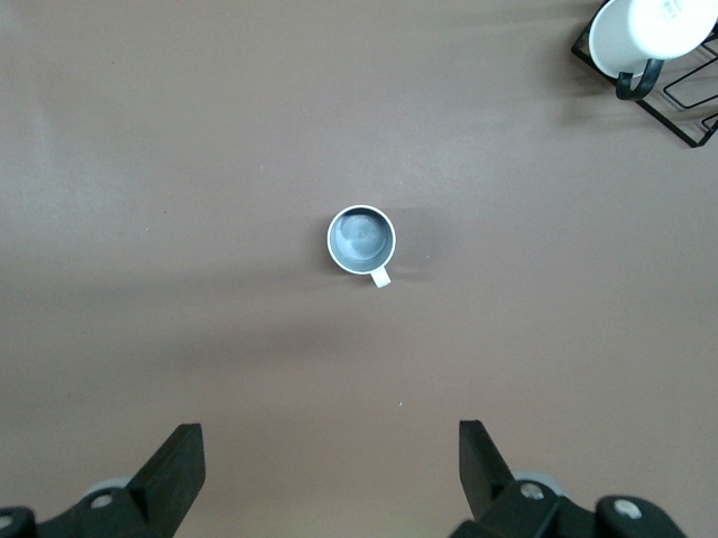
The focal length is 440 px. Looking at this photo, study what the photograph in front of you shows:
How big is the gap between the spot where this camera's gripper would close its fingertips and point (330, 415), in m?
0.518

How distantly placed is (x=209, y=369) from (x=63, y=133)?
0.389m

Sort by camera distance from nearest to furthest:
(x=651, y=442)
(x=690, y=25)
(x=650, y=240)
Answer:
(x=690, y=25)
(x=650, y=240)
(x=651, y=442)

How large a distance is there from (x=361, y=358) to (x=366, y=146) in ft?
0.998

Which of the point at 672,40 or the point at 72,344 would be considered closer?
the point at 672,40

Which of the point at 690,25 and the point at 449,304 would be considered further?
the point at 449,304

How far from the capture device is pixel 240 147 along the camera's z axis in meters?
0.599

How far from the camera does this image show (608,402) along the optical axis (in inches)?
25.58

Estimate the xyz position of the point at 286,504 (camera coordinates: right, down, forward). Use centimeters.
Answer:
(-11.8, 36.8, 67.7)

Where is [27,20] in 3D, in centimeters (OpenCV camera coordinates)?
(-44.6, -33.4, 57.6)

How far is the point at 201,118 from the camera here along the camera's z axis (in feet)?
1.948

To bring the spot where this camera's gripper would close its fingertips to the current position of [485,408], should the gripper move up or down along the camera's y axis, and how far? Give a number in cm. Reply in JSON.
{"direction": "down", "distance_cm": 14.8}

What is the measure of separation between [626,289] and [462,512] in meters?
0.422

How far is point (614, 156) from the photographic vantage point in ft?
1.961

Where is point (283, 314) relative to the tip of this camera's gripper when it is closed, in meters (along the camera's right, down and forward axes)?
(-0.104, 0.004, 0.469)

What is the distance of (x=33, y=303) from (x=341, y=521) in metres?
0.572

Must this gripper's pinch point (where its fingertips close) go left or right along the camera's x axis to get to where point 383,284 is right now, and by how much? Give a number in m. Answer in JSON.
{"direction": "right", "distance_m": 0.041}

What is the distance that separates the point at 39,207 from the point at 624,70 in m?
0.787

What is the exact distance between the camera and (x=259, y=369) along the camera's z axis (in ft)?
2.116

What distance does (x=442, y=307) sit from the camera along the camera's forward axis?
2.068 feet

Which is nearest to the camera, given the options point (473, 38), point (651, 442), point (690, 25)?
point (690, 25)

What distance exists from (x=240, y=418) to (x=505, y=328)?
1.373 feet

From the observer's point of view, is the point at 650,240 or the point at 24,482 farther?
the point at 24,482

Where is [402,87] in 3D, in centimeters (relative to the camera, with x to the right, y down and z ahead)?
(5.5, -24.8, 58.7)

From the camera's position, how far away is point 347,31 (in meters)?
0.576

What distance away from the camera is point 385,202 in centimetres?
60.9

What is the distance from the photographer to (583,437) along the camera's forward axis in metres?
0.658
